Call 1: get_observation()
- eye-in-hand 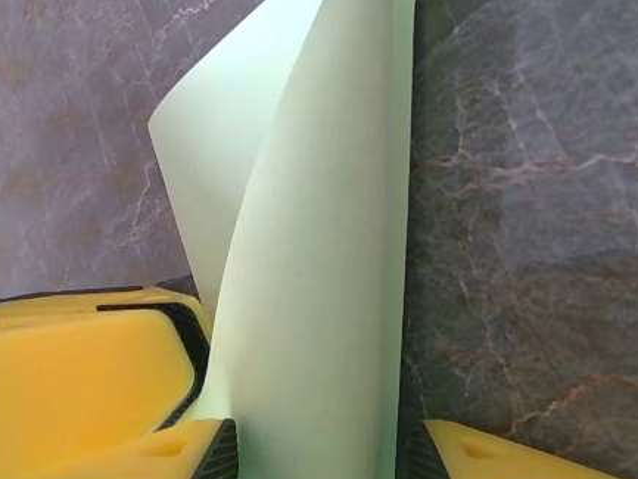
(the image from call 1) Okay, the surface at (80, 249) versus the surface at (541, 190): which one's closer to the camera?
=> the surface at (541, 190)
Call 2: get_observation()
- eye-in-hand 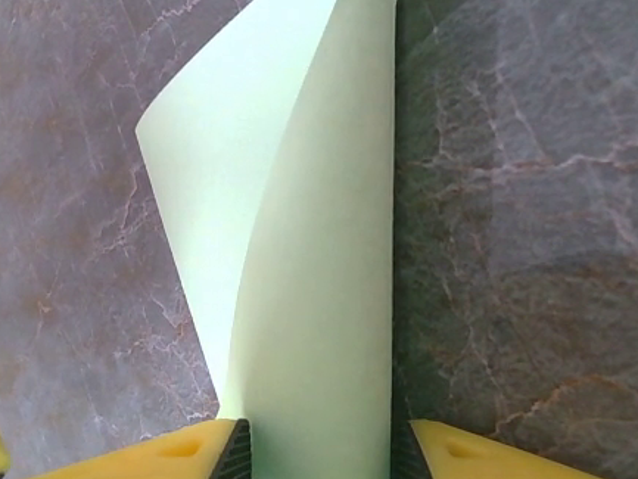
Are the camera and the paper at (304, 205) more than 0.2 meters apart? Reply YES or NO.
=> NO
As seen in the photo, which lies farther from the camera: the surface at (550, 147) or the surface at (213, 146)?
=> the surface at (213, 146)
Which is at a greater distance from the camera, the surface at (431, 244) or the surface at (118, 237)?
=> the surface at (118, 237)
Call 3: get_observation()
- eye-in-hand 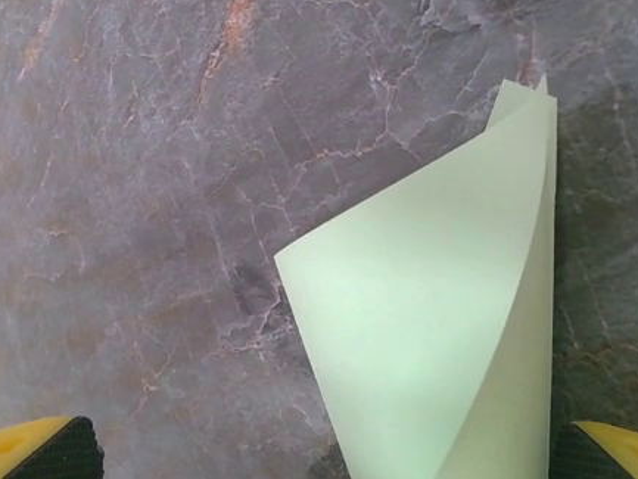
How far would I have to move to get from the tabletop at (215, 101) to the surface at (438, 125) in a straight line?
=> 0.077 meters
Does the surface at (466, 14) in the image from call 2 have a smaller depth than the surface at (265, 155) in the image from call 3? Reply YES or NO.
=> YES
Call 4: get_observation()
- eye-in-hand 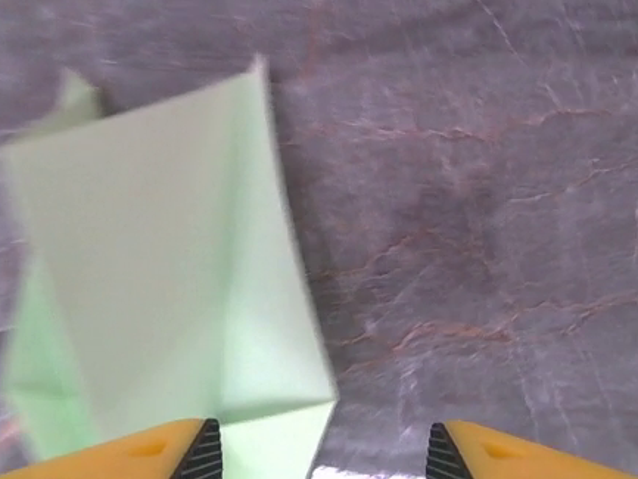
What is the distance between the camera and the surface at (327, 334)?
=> 0.166 meters
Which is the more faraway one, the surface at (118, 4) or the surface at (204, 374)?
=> the surface at (118, 4)
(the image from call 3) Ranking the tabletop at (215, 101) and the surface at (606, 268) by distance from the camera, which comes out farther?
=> the tabletop at (215, 101)
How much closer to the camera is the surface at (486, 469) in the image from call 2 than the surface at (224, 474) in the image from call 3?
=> 0.126 meters
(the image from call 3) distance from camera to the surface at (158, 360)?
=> 0.221 meters
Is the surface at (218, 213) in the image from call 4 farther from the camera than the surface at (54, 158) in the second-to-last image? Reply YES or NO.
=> NO
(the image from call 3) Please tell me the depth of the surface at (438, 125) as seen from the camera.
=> 0.112 meters
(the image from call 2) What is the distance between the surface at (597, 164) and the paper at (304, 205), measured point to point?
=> 0.038 meters
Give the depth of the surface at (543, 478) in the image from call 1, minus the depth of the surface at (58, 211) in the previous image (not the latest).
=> -0.204 meters
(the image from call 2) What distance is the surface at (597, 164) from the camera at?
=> 0.067 meters
